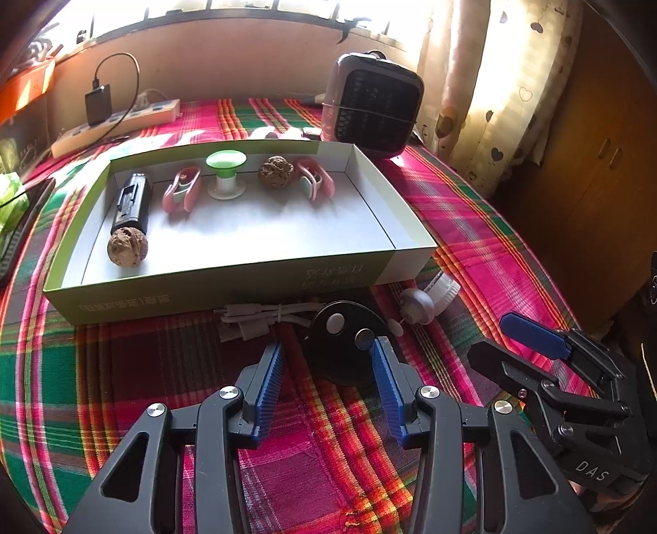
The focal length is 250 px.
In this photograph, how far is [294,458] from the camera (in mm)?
94

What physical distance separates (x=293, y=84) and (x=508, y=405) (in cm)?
62.2

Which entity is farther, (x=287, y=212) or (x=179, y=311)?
(x=287, y=212)

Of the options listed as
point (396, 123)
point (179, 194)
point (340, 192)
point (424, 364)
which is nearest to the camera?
point (424, 364)

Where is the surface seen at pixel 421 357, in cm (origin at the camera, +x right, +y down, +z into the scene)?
(5.7, 4.8, 14.2)

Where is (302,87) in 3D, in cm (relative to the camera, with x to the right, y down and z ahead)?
(-5.8, -43.3, 44.9)

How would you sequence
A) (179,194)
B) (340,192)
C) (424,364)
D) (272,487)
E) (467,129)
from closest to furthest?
1. (272,487)
2. (424,364)
3. (179,194)
4. (340,192)
5. (467,129)

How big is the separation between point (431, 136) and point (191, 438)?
565 millimetres

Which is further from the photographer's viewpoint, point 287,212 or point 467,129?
point 467,129

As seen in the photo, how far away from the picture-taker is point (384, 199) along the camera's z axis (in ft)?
0.649

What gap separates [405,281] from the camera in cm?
17.6

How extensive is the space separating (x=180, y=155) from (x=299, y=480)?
244 mm

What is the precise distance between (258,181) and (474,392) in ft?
0.773

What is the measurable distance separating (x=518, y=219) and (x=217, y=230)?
1021 mm

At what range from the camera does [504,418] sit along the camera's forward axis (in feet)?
0.186

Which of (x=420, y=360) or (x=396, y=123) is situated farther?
(x=396, y=123)

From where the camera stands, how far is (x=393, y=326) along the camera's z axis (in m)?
0.143

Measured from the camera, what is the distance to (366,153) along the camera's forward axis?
0.936ft

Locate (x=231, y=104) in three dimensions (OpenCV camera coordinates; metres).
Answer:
(-0.181, -0.326, 0.367)

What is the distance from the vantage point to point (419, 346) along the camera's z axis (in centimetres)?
14.6

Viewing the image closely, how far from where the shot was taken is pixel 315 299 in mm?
149

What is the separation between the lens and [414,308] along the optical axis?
0.466 feet

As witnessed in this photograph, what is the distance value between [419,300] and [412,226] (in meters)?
0.060
